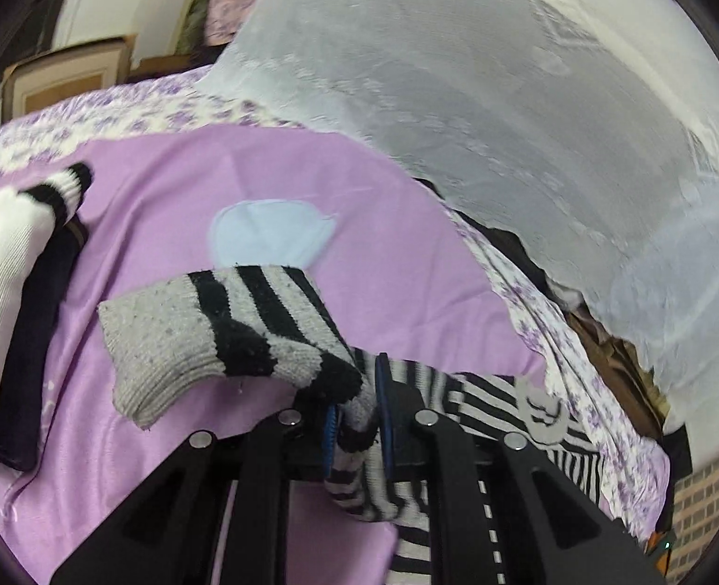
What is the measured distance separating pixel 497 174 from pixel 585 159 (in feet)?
0.71

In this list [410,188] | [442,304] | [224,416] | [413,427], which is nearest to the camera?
[413,427]

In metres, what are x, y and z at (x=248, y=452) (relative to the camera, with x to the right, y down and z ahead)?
(-0.028, 0.040, 0.060)

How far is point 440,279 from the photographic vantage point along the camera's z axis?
0.40 m

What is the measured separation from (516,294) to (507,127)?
35.2 cm

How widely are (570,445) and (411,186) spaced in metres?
0.55

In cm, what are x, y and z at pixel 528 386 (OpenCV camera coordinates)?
(24.6, 13.7, 35.2)

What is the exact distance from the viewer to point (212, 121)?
0.43 m

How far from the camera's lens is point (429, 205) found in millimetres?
509

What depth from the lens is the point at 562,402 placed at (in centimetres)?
36.0

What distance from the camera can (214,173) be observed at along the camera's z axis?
1.077 ft

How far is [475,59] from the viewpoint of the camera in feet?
1.37

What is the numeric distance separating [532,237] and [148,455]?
0.73 m

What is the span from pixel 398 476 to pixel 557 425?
0.43m

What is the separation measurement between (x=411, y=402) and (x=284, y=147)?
0.49 metres

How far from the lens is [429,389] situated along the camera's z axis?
25.8cm

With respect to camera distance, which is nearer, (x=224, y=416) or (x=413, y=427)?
(x=413, y=427)

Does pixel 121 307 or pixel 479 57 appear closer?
pixel 121 307

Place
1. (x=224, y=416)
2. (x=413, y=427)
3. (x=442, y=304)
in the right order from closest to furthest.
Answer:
(x=413, y=427) < (x=224, y=416) < (x=442, y=304)

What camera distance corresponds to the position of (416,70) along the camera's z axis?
0.48m

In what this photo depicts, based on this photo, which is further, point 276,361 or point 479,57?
point 479,57

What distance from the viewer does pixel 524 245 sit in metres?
0.59

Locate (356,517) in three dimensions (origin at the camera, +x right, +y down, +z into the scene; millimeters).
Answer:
(-2, 164, 163)
